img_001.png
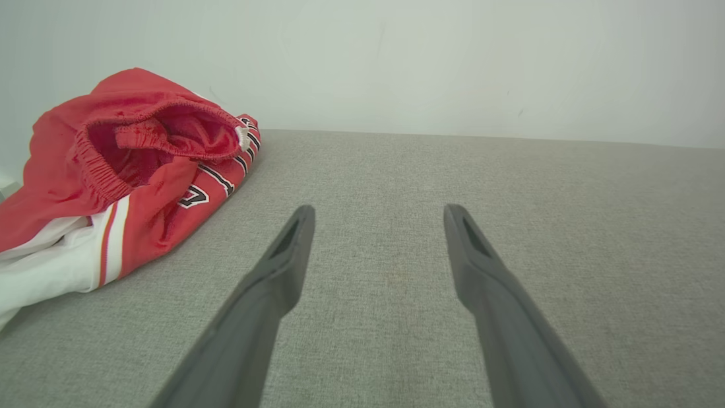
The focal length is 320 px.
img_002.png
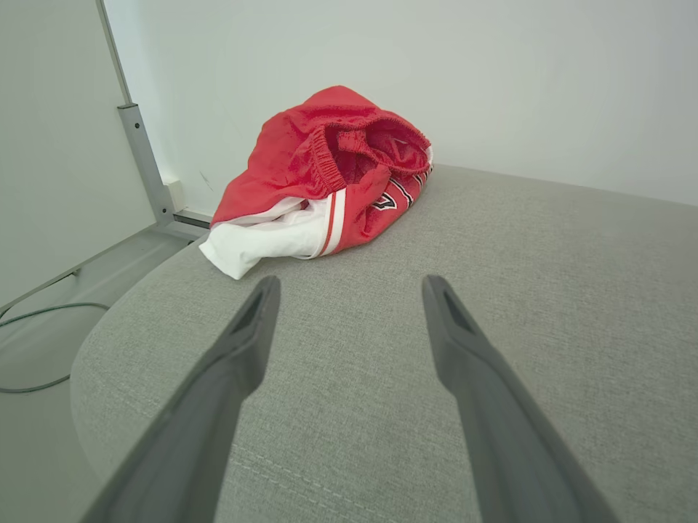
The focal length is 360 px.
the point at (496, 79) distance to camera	23.3 inches
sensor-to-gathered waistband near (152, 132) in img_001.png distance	11.2 inches
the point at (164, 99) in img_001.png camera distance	11.8 inches
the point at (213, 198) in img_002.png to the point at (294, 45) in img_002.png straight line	18.1 inches
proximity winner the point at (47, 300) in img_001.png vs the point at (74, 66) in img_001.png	the point at (47, 300) in img_001.png
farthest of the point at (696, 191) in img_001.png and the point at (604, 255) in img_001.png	the point at (696, 191) in img_001.png
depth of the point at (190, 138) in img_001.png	12.6 inches
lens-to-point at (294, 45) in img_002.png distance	27.5 inches
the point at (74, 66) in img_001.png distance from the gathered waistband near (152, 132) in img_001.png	21.1 inches
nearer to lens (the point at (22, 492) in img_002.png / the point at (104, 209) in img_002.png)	the point at (22, 492) in img_002.png
